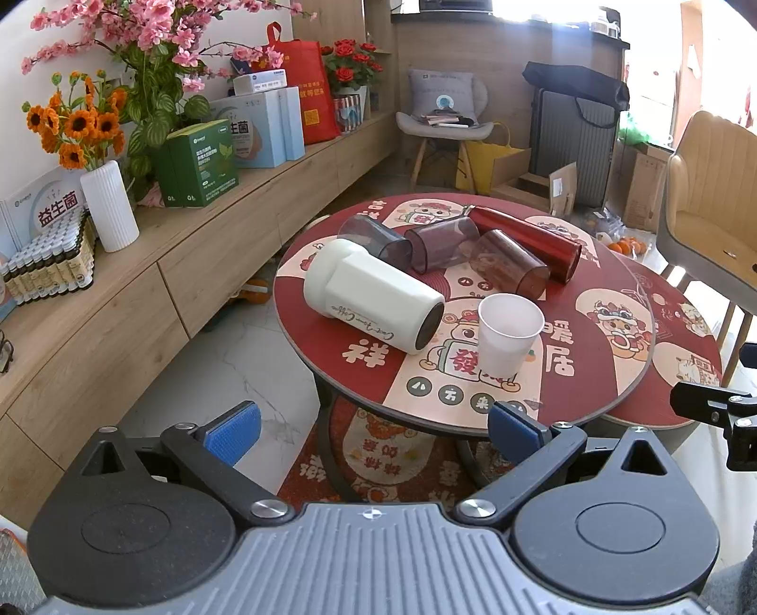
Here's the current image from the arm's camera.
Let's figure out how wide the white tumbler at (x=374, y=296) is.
about 7.3 cm
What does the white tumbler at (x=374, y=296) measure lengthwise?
about 14.8 cm
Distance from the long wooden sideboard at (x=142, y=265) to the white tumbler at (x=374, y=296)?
about 52.3 cm
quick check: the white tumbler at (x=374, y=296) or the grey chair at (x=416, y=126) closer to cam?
the white tumbler
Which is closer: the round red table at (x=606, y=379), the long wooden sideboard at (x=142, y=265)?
the round red table
